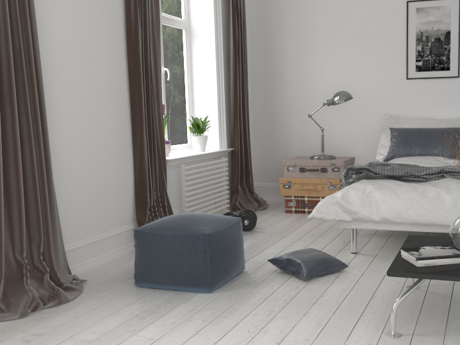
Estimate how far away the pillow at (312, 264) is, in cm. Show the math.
Endpoints: (268, 259), (347, 267)
Real span ≈ 52.3 cm
Span in pixels = √((347 - 268)² + (267 - 259)²) = 79 px
Focal length ≈ 570 px
Depth = focal length · real span / span in pixels = 570 · 52.3 / 79 = 377.4 cm
